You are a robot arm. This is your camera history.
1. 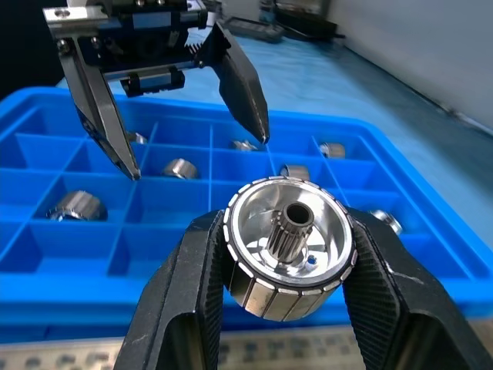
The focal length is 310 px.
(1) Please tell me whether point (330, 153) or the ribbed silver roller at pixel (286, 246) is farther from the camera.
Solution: Point (330, 153).
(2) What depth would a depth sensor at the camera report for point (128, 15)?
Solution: 14.1 centimeters.
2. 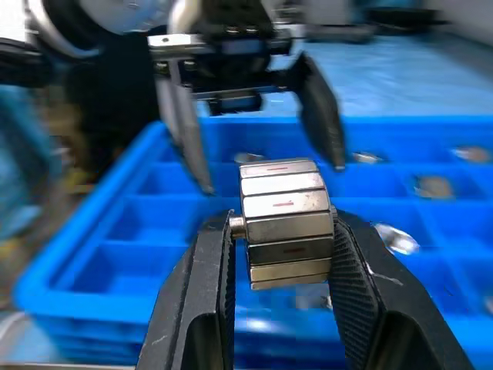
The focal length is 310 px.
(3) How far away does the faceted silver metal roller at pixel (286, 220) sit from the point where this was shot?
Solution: 8.3 centimeters.
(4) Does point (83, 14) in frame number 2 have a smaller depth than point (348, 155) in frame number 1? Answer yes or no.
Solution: Yes.
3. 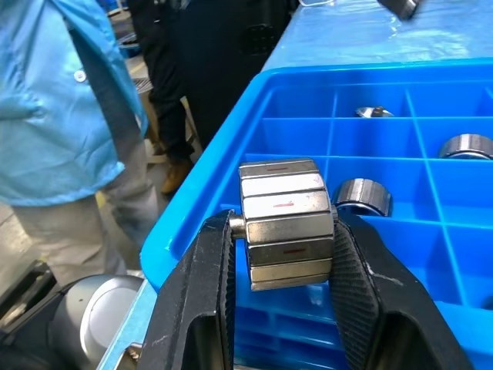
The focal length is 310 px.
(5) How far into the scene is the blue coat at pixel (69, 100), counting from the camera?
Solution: 50.8 centimeters.
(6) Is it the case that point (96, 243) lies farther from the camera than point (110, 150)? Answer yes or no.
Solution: Yes.
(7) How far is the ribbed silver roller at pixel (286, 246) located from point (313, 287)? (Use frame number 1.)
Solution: 1.2 centimeters.
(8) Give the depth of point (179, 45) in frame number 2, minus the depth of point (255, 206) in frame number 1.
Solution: 5.6 centimeters.
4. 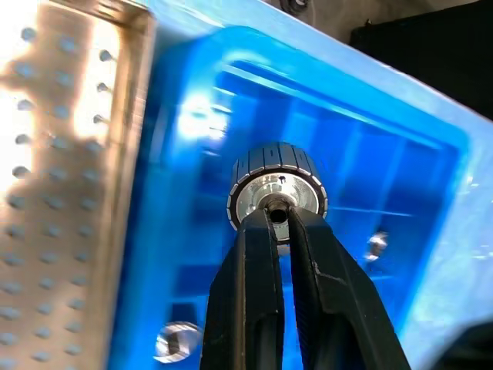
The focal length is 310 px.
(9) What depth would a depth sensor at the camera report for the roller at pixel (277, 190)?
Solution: 11.0 centimeters.
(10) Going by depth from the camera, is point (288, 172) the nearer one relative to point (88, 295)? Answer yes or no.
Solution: Yes.
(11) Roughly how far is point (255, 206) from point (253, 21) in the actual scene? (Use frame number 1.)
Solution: 96.1 centimeters.
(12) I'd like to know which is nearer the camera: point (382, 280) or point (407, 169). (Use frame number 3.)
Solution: Point (382, 280).
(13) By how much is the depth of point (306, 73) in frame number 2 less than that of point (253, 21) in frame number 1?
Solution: 73.7 centimeters.
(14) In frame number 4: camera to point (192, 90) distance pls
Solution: 11.6 centimeters.
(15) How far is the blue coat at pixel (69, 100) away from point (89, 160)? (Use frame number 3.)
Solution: 11.6 centimeters.
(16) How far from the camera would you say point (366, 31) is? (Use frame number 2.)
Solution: 81.9 centimeters.
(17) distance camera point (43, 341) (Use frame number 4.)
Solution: 17.1 centimeters.
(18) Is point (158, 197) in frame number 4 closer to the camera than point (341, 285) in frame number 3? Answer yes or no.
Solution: No.
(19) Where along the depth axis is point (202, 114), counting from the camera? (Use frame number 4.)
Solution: 12.0 centimeters.
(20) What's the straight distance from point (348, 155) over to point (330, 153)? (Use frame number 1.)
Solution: 3.7 centimeters.
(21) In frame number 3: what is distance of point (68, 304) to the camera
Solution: 28.6 centimeters.
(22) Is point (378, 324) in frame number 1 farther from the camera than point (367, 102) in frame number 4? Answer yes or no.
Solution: No.
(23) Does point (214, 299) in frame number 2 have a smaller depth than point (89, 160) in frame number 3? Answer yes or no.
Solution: Yes.
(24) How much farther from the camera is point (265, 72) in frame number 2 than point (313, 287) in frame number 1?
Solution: 10.1 centimeters.
